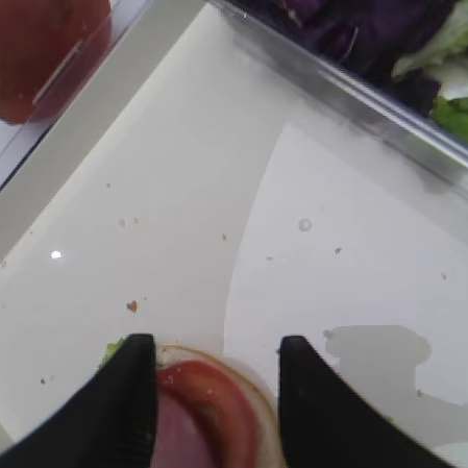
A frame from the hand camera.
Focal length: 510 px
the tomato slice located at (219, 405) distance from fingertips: 9.0 centimeters.
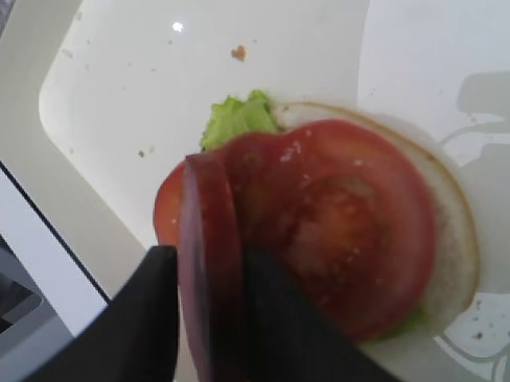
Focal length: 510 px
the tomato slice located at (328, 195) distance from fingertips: 4.3 centimeters.
